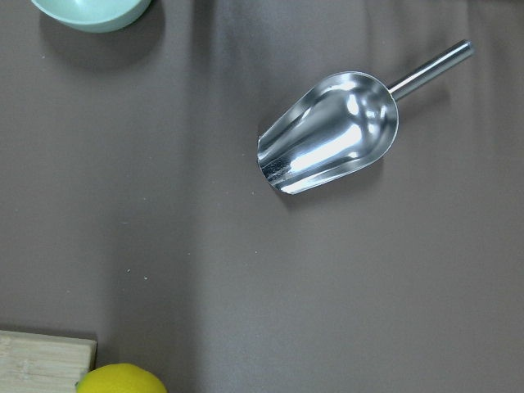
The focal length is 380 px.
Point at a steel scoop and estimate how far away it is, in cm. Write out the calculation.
Location: (328, 135)
Opposite edges: (265, 176), (468, 41)
Apparent span = sqrt((468 - 265)**2 + (176 - 41)**2) = 244 px
True span ~ 23.7 cm
Distance from the camera = focal length * true span / apparent span = 380 * 23.7 / 244 = 36.9 cm
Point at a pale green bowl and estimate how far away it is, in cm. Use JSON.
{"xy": [91, 12], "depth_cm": 40.0}
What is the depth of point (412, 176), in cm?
41.0
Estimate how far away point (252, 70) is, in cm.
41.2
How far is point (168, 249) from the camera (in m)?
0.395
